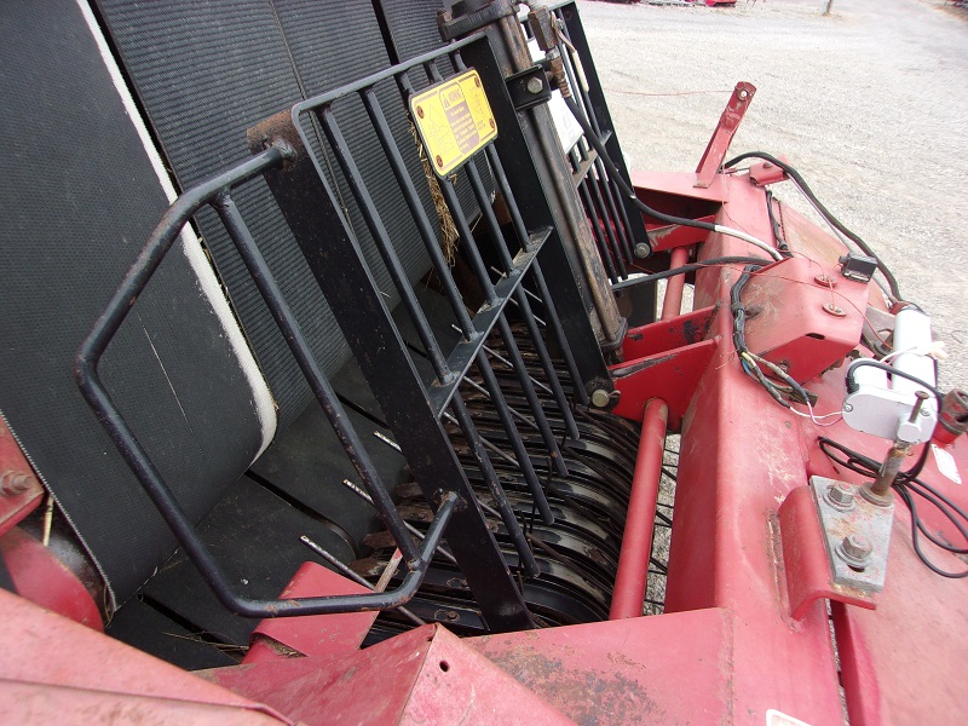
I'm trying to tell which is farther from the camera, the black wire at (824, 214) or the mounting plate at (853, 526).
the black wire
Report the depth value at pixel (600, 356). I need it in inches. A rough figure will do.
66in
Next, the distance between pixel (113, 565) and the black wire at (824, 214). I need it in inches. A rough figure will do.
62in
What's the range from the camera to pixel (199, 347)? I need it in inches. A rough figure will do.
50in
